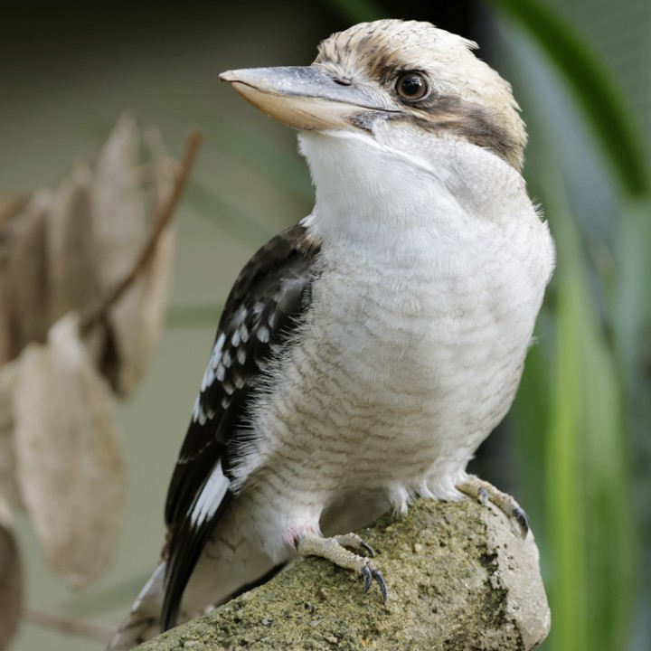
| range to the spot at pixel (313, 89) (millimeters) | 652 |
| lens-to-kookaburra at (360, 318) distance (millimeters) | 666 |
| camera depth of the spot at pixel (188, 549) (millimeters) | 739 |
